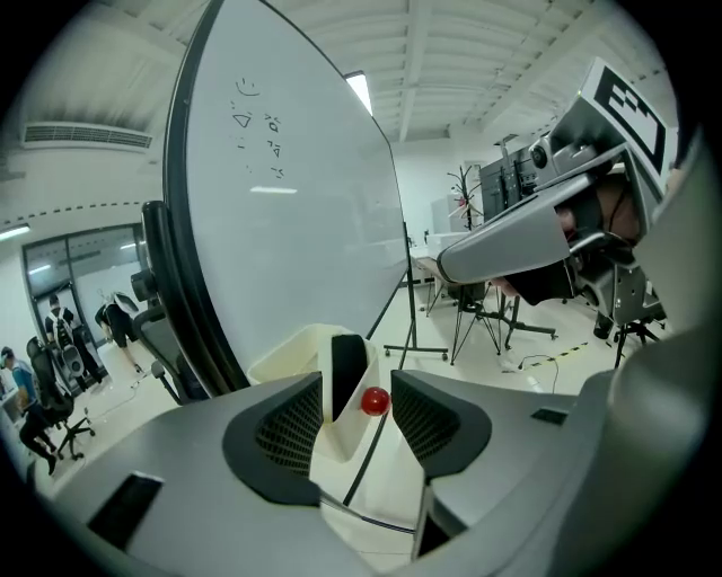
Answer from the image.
Looking at this photo, what's the depth of the eraser seen at (x=348, y=366)?

About 0.161 m.

What's the camera depth reading for the small red ball seen at (x=373, y=400)?

About 0.149 m.

Camera-to-spot at (x=301, y=228) range?

About 0.235 m.

What is the depth separation between the spot at (x=267, y=348) and the spot at (x=339, y=182), the farther of the two?

About 0.166 m.

So how far away from us is the spot at (x=510, y=329) in this picture?

About 1.268 m.

Need depth of the spot at (x=386, y=321) from the camera.

About 2.108 m.

Which lies at a shorter distance from the camera: the spot at (x=480, y=338) or the spot at (x=477, y=201)?

The spot at (x=480, y=338).

